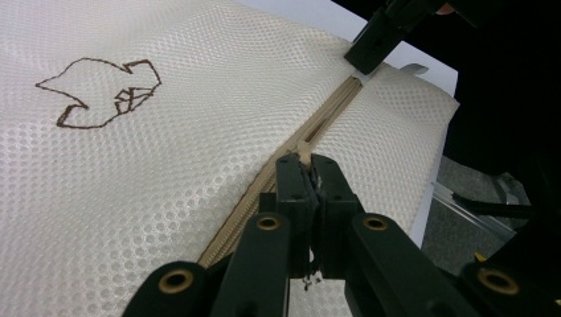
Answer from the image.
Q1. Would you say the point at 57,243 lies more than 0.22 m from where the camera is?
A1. no

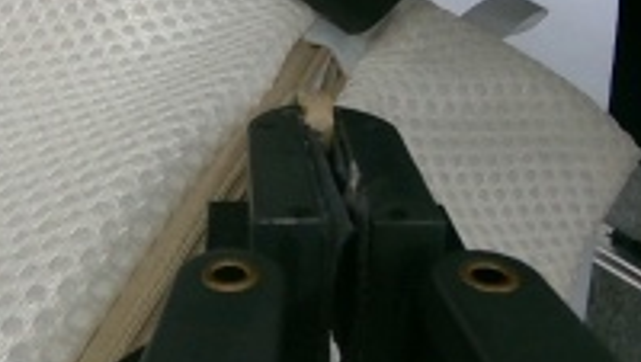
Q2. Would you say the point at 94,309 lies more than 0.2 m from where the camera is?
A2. no

